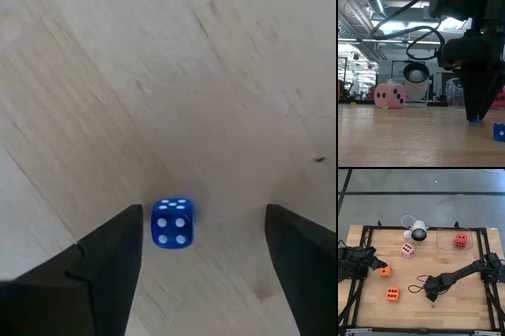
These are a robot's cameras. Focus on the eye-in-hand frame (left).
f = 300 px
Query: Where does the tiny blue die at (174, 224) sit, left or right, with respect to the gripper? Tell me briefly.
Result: The tiny blue die at (174, 224)? left.
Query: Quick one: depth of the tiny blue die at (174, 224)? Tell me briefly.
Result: Depth: 10.0 cm.
